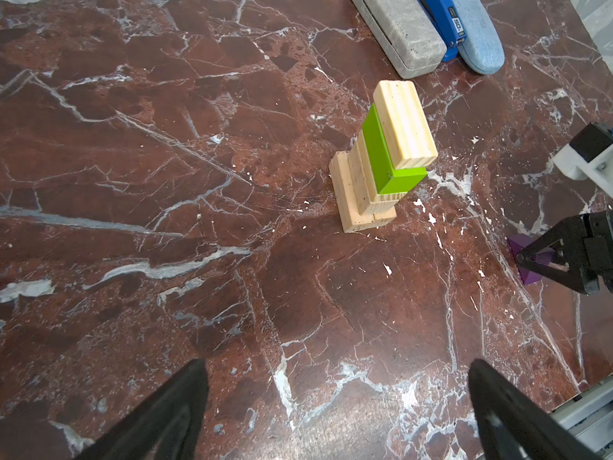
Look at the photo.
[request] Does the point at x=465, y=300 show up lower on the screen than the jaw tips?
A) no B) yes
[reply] A
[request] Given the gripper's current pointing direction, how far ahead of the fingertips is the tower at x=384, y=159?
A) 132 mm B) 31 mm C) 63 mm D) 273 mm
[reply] A
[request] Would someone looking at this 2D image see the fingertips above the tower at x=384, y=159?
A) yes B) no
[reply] B
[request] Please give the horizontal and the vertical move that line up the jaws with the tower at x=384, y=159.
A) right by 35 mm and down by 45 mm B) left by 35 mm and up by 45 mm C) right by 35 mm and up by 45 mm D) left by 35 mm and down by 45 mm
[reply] C
